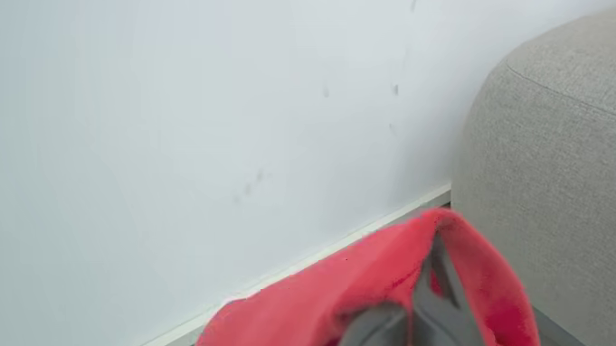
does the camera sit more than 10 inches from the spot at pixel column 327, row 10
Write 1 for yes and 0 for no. 1
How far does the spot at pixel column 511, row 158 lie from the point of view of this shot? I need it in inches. Approx. 14.9 inches
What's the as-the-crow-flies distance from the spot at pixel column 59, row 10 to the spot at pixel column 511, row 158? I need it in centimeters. Approx. 36.4 centimeters
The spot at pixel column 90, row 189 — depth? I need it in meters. Approx. 0.404 meters
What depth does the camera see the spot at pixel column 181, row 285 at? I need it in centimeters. Approx. 48.6 centimeters
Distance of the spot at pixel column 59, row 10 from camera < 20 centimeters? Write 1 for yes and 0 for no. 0
